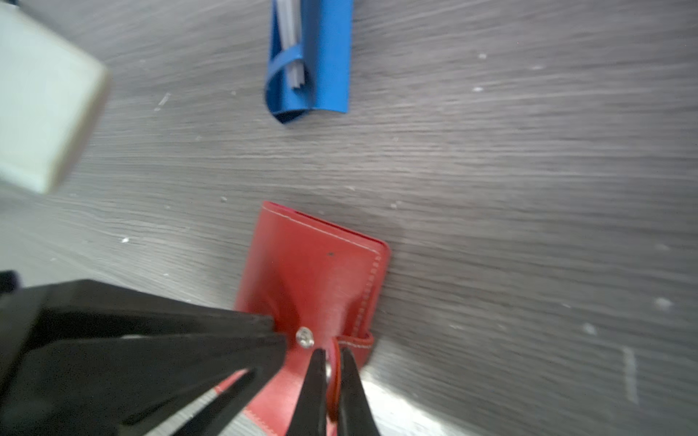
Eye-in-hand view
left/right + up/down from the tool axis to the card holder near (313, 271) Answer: left by 9 mm, up by 15 mm
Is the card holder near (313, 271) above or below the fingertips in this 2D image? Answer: above
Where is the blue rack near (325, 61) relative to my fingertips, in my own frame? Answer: left by 4 mm, up by 100 mm, forward by 92 mm
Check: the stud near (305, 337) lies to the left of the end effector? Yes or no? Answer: yes
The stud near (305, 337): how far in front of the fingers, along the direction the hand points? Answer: 16 mm
